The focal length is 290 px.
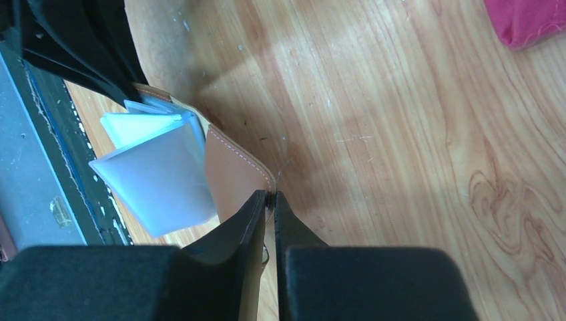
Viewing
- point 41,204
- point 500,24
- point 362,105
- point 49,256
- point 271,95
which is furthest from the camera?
point 41,204

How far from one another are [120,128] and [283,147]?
0.108 meters

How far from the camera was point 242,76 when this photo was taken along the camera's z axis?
0.202 meters

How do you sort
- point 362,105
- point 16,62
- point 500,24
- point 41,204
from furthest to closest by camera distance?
point 41,204, point 16,62, point 362,105, point 500,24

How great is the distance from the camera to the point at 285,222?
9.8cm

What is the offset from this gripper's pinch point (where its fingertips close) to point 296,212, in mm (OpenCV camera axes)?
(17, 19, 60)

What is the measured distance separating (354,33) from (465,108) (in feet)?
0.226

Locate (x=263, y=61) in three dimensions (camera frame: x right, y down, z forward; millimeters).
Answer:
(-11, -64, 190)

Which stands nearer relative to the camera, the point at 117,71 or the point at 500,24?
the point at 500,24

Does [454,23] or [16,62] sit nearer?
[454,23]

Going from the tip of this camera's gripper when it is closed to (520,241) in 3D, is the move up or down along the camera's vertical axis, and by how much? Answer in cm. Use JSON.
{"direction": "down", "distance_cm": 2.2}

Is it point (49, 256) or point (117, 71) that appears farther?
point (117, 71)

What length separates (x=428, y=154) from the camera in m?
0.153

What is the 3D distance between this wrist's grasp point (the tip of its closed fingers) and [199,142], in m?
0.065

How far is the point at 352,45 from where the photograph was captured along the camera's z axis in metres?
0.159

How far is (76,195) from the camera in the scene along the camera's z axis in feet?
1.277

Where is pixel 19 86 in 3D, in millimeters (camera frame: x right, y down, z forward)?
(-358, -99, 391)

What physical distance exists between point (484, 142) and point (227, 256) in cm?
13.7

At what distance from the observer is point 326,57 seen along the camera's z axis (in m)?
0.168

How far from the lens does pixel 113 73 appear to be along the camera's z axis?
178mm

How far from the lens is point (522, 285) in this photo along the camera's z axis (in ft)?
0.481

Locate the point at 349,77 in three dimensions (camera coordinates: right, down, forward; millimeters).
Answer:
(39, -47, 164)

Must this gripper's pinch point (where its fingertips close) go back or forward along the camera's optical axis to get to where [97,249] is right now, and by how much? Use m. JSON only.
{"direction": "back", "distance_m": 0.115}

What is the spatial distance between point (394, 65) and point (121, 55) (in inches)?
6.42

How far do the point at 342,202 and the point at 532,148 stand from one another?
10.1 cm

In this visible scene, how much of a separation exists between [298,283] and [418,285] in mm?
14

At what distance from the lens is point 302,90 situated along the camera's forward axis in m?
0.181
